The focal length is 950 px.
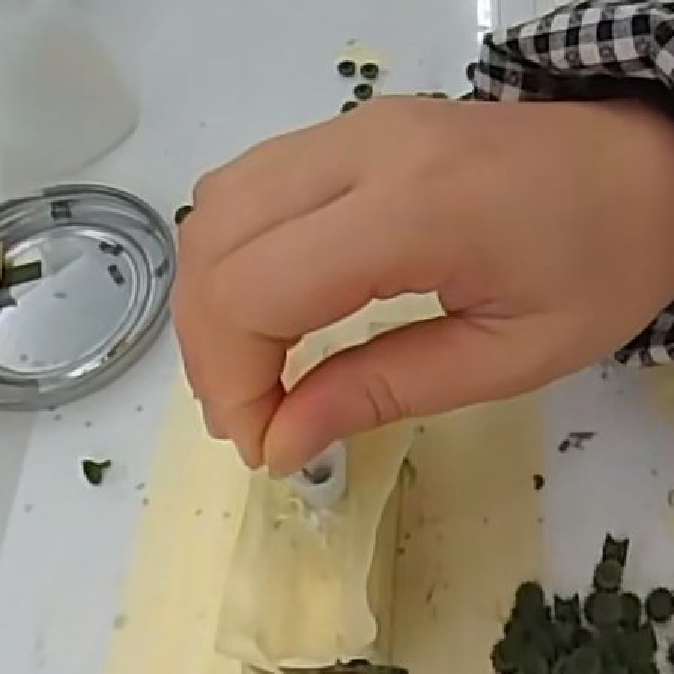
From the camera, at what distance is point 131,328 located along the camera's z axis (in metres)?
0.32

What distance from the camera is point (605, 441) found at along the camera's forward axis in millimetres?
274

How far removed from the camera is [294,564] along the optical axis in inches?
9.38

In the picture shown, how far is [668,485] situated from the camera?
0.870 feet

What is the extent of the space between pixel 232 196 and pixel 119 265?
130 mm

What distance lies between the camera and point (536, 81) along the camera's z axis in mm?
240

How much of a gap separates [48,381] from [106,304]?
1.14 inches

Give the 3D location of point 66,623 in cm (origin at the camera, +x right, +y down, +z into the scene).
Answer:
(-6.8, 7.2, 27.6)

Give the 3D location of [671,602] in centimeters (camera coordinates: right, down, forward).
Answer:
(8.7, 6.8, 24.7)

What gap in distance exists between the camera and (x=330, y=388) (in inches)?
8.05

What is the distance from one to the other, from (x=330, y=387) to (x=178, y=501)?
98 millimetres

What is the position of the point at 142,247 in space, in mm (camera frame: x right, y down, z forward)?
(-64, -31, 332)

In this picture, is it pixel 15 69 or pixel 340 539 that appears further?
pixel 15 69

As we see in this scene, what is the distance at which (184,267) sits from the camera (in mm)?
204

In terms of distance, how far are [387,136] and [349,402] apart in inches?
2.22

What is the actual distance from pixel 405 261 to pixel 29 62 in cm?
19.4

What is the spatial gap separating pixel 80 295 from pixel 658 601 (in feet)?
0.66

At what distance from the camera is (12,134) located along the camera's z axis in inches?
13.26

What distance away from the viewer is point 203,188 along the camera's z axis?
0.22 metres
